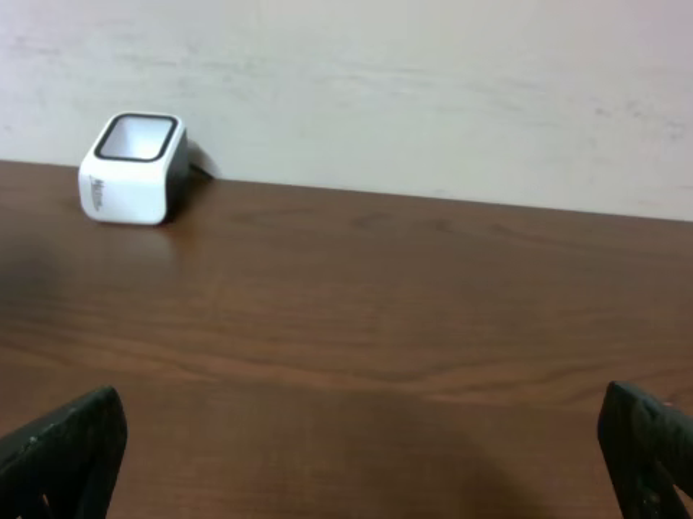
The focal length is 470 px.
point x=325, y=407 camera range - 0.301 m
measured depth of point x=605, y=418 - 0.094 m
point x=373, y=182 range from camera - 0.594 m
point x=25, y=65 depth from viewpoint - 0.550 m
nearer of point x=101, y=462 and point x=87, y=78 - Point x=101, y=462
